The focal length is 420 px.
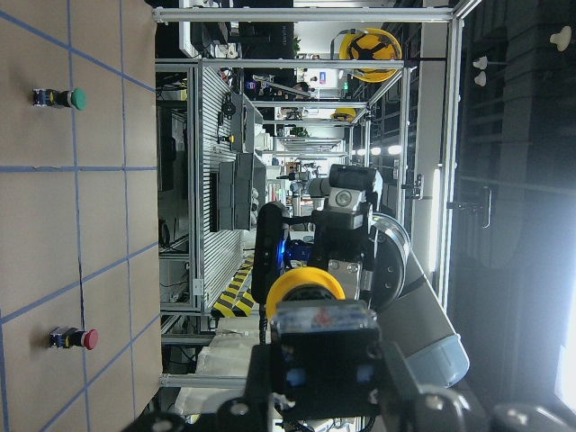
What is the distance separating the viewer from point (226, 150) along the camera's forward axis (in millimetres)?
2444

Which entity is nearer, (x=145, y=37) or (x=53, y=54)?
(x=53, y=54)

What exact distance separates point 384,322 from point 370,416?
327mm

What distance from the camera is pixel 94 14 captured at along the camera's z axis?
3.077 ft

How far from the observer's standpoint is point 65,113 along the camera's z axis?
830 millimetres

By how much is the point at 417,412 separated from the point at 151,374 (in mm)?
1410

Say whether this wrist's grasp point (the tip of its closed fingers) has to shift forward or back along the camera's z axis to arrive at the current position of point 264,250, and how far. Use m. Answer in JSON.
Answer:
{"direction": "forward", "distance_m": 0.184}

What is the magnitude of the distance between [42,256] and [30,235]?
0.188 feet

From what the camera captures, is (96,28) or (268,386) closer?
(268,386)

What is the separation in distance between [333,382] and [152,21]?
1404mm

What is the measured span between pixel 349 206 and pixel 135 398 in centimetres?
120.6

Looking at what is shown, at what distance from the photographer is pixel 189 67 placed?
6.071 ft

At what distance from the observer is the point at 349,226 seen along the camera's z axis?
0.261 metres

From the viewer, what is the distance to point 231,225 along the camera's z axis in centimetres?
226.5

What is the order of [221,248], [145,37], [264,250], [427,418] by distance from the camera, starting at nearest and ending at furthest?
[427,418] → [264,250] → [145,37] → [221,248]

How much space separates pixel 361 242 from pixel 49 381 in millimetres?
778

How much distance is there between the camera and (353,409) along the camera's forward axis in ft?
0.362

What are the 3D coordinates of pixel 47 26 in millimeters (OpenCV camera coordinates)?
(-448, -352, 765)

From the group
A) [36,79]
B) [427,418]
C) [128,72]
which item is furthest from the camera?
[128,72]

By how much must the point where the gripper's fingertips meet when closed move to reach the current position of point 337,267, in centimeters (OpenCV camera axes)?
(1.9, -2.4, 11.7)

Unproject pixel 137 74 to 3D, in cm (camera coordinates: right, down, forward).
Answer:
(-43.4, -40.6, 118.1)

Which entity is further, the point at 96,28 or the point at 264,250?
the point at 96,28

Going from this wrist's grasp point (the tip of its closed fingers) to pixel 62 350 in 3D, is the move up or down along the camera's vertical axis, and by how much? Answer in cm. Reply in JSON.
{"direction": "down", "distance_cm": 21.1}

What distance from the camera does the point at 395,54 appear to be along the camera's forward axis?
2059mm

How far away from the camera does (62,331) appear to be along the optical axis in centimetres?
81.7

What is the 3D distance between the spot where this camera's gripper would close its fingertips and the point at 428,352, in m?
0.293

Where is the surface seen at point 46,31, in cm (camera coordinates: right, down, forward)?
(-44.8, -34.3, 76.2)
